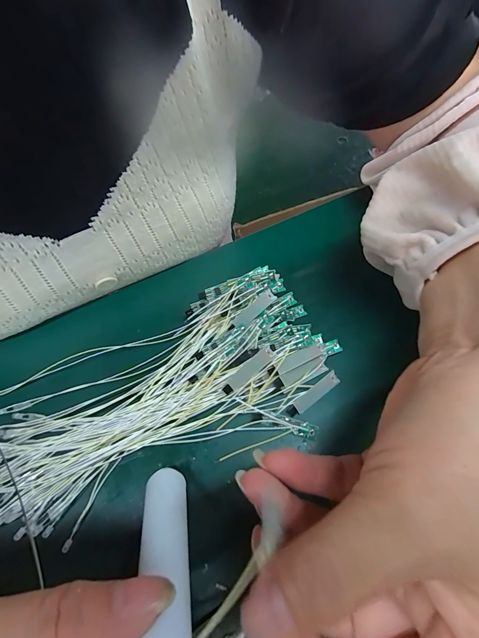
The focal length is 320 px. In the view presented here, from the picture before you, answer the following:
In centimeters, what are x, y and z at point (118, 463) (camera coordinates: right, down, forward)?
(-6.9, 8.2, 18.3)

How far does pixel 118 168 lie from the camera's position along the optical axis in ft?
0.594

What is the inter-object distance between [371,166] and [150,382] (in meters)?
0.211

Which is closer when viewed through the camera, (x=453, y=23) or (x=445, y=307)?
(x=445, y=307)

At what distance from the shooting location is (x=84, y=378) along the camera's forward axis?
21.0 cm

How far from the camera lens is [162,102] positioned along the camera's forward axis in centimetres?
17.3

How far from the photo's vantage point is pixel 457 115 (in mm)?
190

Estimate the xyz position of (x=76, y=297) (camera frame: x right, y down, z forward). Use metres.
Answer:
(-0.111, -0.015, 0.219)

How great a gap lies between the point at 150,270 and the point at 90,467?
0.431ft

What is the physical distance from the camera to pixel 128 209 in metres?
0.199

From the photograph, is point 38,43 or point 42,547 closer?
point 38,43

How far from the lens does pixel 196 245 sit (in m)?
0.238

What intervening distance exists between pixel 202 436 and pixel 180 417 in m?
0.017

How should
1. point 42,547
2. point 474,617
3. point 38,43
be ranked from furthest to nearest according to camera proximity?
point 42,547 > point 38,43 > point 474,617

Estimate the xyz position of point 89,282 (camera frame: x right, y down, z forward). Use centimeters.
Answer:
(-10.0, -2.4, 21.5)

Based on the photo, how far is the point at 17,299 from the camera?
0.202m

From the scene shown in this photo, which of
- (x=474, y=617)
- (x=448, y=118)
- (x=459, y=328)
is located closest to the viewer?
(x=474, y=617)

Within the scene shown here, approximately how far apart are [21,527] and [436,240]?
0.251 metres

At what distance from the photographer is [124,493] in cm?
17.7

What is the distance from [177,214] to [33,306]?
0.365ft

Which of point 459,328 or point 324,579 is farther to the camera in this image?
point 459,328

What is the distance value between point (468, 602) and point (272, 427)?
112mm

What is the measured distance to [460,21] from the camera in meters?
0.169
